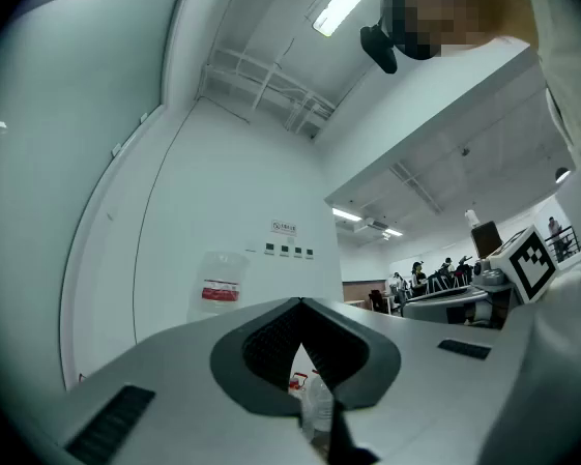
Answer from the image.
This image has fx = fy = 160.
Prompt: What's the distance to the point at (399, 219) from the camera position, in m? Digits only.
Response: 5.03

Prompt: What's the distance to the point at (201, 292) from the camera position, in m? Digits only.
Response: 0.77

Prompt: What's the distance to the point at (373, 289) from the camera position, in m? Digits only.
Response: 5.67

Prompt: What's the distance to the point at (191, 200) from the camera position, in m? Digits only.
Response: 1.10

